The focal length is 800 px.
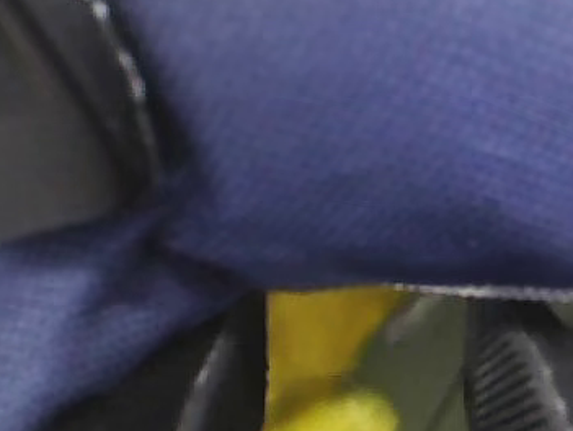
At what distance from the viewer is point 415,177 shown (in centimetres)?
7.6

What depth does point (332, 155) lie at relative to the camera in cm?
7.7

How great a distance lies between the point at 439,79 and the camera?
0.071m

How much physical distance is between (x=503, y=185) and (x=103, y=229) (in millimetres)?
40

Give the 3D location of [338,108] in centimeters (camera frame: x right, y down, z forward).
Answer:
(0.5, -1.0, 7.4)

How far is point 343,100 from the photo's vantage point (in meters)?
0.073

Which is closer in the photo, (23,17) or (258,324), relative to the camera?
(23,17)

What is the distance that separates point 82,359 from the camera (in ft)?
0.283

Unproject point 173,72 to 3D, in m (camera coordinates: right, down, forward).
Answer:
(-0.010, -0.013, 0.074)

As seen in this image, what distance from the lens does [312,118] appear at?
0.245 ft

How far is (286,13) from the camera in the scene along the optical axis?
7.2 centimetres

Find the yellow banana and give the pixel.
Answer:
(327, 428)

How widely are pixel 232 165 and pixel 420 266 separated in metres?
0.024

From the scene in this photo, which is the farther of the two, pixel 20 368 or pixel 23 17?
pixel 20 368

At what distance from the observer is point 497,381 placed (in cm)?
10.0
